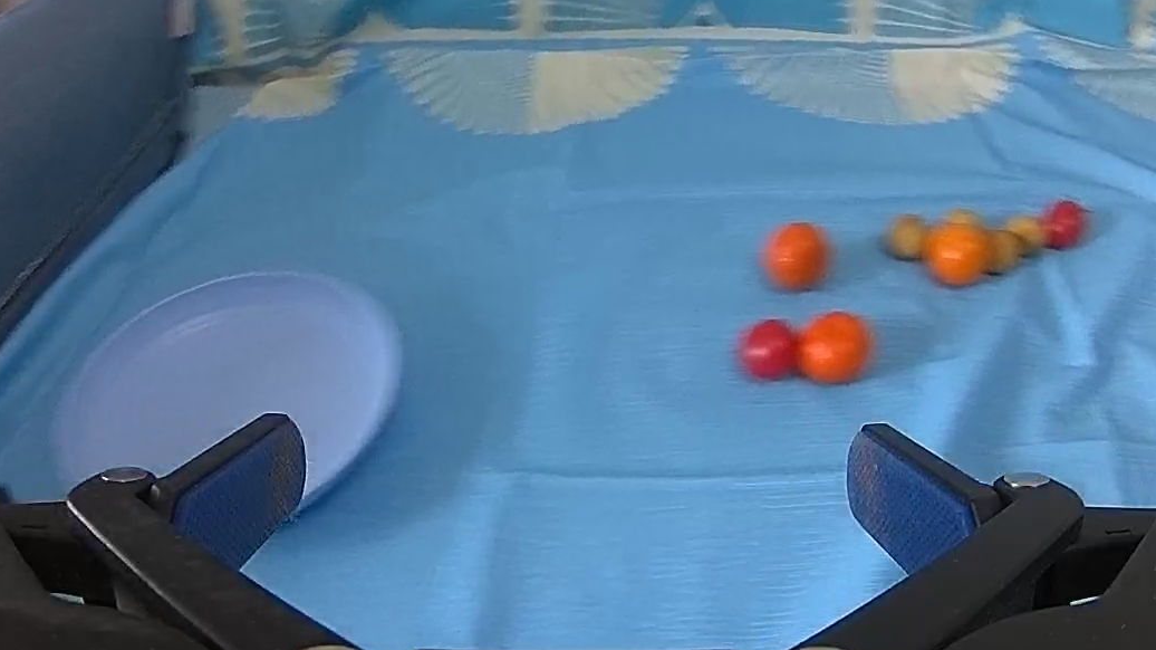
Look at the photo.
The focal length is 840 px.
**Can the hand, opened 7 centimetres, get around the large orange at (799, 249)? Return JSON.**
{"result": true}

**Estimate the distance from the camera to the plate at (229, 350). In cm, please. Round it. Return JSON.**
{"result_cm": 45}

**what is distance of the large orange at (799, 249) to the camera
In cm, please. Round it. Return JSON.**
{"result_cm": 45}

